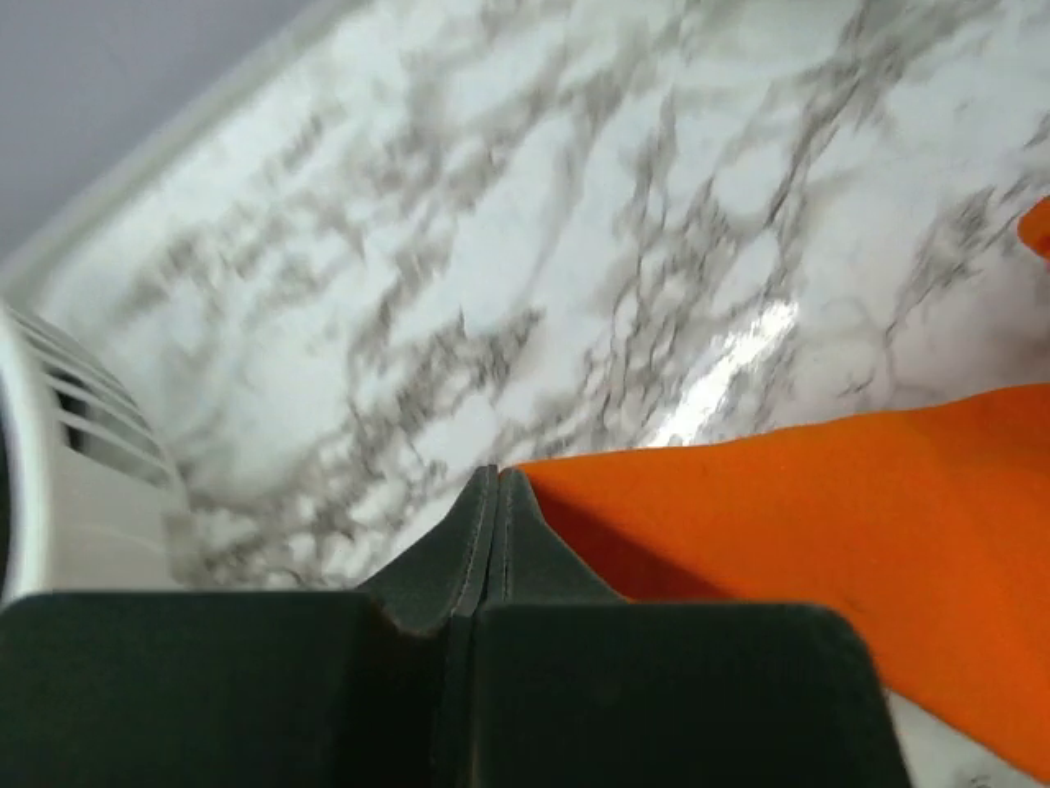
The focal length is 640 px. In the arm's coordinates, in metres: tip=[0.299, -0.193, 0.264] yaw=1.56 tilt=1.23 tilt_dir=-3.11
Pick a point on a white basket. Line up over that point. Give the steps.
White basket: pixel (95, 491)
Where the gripper would land: (573, 579)
Offset right in the image: about -0.229 m
Offset up in the image: about 0.036 m
Image right, in the arm's axes = (cos(yaw), sin(yaw)) = (cos(1.56), sin(1.56)) = (0.011, 1.000)
Image up, in the arm's axes = (-sin(yaw), cos(yaw)) = (-1.000, 0.011)
Move = offset right * image right + offset up * image up = -0.229 * (0.011, 1.000) + 0.036 * (-1.000, 0.011) = (-0.039, -0.229) m
New position = tip + move = (0.299, -0.193) + (-0.039, -0.229) = (0.260, -0.422) m
Length of the move = sqrt((-0.039)^2 + (-0.229)^2) = 0.232 m
Lined up to begin with (within 0.02 m)? 0.232 >= 0.02, so no
